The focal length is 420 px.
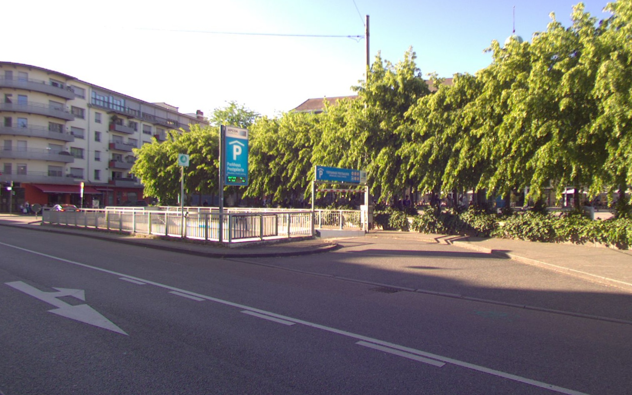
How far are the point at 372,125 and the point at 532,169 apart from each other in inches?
310

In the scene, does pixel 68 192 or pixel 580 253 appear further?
pixel 68 192

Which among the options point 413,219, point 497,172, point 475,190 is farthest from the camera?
point 413,219

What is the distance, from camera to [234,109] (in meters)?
52.3

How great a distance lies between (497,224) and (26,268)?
580 inches

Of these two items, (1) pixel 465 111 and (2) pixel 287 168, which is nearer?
(1) pixel 465 111

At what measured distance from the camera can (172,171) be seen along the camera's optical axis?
112 feet

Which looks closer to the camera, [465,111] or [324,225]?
[465,111]

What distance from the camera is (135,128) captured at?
71149 millimetres

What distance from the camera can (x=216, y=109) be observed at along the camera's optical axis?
5409cm

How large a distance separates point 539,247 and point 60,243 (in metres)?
17.1

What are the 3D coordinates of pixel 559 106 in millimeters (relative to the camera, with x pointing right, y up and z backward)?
(7756, 2799, -12993)

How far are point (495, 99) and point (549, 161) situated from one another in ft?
10.6

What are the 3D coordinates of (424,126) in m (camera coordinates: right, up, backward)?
(4.49, 2.87, -17.05)

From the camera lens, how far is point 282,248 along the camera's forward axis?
522 inches

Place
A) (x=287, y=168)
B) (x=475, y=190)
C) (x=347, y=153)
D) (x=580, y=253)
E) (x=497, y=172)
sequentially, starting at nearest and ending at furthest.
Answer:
(x=580, y=253) → (x=497, y=172) → (x=475, y=190) → (x=347, y=153) → (x=287, y=168)

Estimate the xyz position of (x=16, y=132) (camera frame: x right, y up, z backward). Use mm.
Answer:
(-36652, 7719, -51819)

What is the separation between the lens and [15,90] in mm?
51923

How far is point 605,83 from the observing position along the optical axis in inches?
435

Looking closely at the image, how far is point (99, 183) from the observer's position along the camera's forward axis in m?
63.5

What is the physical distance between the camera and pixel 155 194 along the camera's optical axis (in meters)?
37.5

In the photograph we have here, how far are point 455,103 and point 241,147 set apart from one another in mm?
8562

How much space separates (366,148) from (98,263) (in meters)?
12.6
